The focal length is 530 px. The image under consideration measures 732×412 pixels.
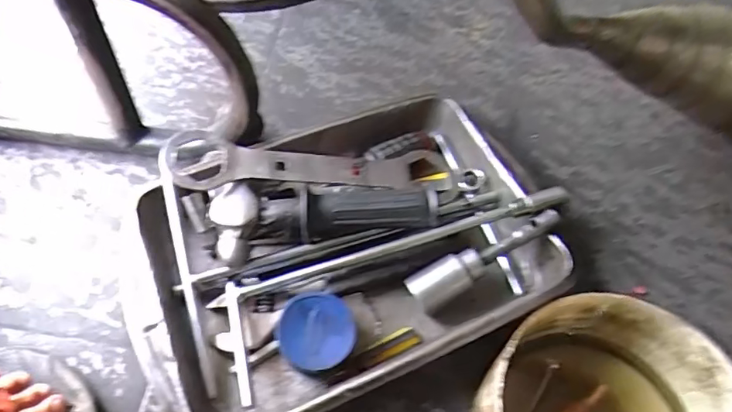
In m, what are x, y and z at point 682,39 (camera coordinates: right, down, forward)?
(0.288, -0.152, 0.487)

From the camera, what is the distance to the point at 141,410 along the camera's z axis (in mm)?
427

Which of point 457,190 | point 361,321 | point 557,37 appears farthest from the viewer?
point 457,190

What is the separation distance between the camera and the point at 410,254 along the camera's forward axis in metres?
0.481

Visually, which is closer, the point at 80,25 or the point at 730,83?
the point at 80,25

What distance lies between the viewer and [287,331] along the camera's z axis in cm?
41.8

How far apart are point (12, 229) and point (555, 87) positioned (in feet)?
1.989

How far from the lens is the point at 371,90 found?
2.032 ft

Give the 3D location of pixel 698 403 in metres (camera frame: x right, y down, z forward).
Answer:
(0.255, 0.152, 0.410)

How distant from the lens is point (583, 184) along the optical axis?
55.5 centimetres

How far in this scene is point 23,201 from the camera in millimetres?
532

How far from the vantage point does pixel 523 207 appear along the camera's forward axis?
47.4cm

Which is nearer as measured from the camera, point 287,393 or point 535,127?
point 287,393

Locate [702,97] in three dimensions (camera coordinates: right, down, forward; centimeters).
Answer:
(32.3, -10.4, 51.4)

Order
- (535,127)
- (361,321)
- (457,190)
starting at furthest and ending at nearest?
(535,127) > (457,190) > (361,321)

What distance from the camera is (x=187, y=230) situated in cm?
49.7

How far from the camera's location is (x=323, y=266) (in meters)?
0.460

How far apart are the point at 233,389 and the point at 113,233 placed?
0.649ft

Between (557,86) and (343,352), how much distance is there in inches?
16.82

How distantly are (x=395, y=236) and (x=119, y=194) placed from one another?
0.285 m

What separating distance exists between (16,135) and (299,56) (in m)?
0.321

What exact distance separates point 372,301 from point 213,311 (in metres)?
0.140

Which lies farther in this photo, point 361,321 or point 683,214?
point 683,214
